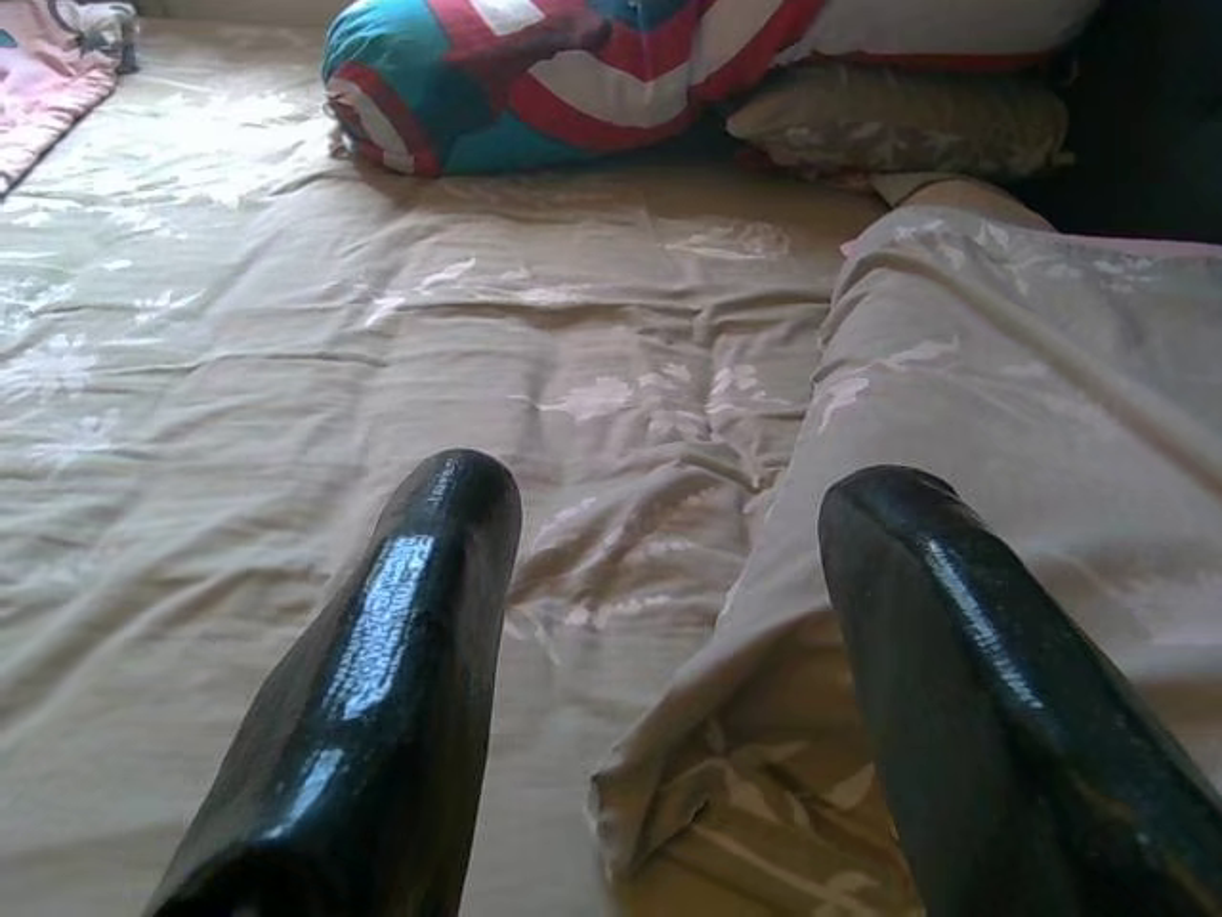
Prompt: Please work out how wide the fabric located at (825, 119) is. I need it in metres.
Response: Maybe 0.109 metres.

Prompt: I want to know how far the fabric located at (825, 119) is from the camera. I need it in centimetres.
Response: It's about 86.7 centimetres away.

